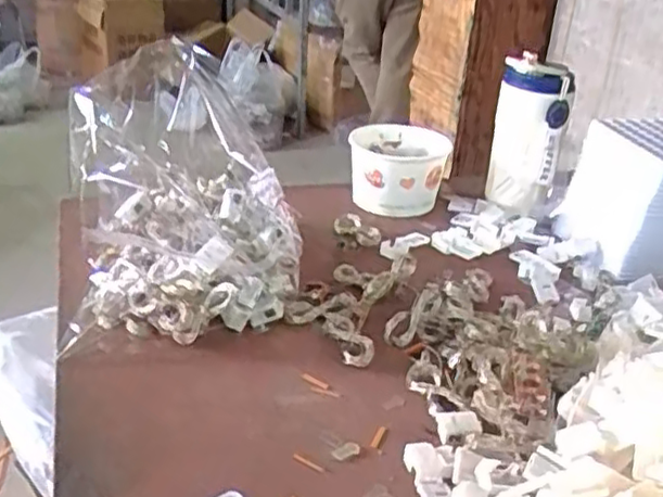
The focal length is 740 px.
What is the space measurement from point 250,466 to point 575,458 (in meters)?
0.197

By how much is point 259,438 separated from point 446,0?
124.8 centimetres

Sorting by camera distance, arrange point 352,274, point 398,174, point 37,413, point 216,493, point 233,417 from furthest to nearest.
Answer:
1. point 37,413
2. point 398,174
3. point 352,274
4. point 233,417
5. point 216,493

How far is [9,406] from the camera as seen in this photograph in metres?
1.064

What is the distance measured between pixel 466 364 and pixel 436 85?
1.106 metres

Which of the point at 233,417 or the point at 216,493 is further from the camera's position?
the point at 233,417

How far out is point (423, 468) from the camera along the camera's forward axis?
453 millimetres

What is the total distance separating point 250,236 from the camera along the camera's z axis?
600 millimetres

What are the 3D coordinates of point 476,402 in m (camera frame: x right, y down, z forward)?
(0.094, 0.099, 0.474)

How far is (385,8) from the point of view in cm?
282.1

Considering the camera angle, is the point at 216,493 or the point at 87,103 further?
the point at 87,103

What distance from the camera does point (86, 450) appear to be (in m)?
0.456

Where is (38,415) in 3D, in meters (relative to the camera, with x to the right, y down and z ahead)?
(-0.416, 0.237, 1.055)

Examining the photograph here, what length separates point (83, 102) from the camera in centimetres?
57.9

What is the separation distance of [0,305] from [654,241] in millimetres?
1886

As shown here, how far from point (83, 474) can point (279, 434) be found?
12.2 centimetres

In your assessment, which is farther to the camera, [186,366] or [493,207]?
[493,207]

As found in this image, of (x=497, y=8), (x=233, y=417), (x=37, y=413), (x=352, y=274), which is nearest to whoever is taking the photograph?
(x=233, y=417)

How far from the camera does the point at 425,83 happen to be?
1599mm

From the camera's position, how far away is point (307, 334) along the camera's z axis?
58.5 centimetres

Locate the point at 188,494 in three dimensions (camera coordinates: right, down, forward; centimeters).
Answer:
(-8.3, 14.3, 42.9)

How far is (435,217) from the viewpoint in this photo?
0.812m

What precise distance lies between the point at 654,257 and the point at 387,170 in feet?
0.935
